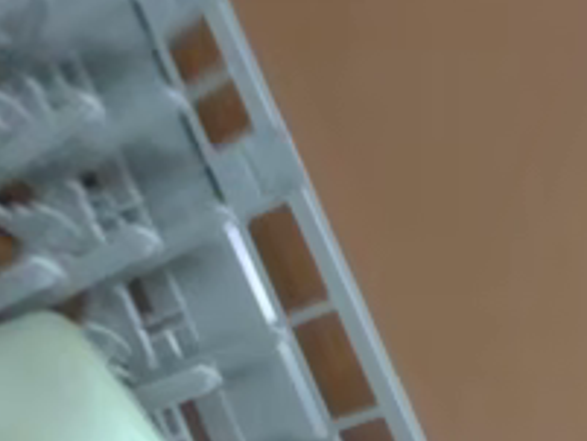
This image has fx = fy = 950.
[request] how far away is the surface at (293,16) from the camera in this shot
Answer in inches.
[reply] 23.3 inches
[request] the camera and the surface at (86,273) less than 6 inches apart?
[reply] No
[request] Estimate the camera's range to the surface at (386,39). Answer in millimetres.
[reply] 566 millimetres
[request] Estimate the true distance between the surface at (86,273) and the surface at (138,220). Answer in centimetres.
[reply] 11.2 centimetres
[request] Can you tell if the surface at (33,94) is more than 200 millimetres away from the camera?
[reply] Yes
